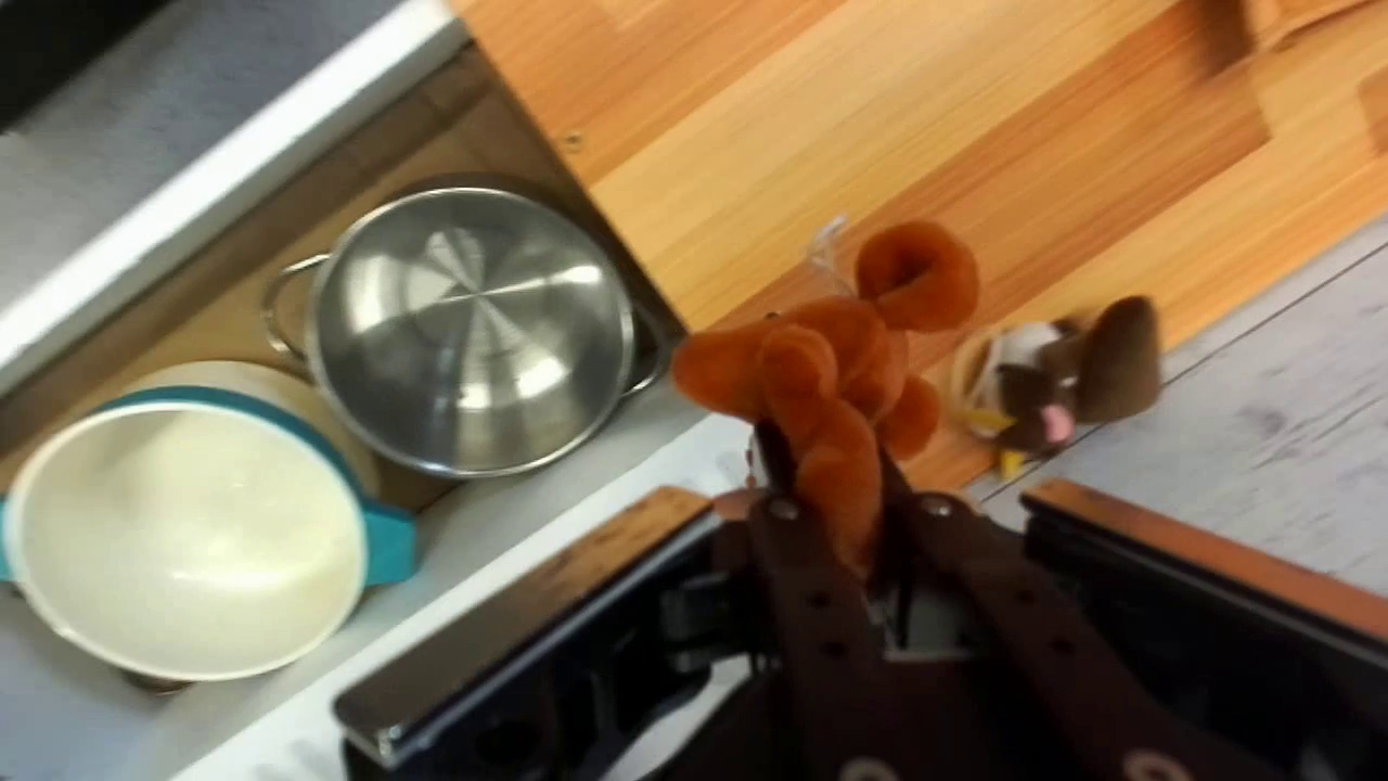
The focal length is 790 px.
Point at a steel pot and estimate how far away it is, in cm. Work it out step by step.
Pixel: (473, 325)
Edge pixels: (306, 333), (634, 333)
Apparent size = 634 - 306 = 328 px
Physical size ≈ 12.3 cm
Distance from the camera = focal length * physical size / apparent size = 790 * 12.3 / 328 = 29.6 cm
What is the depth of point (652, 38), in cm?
24.0
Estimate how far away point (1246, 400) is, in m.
0.263
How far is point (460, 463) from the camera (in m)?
0.331
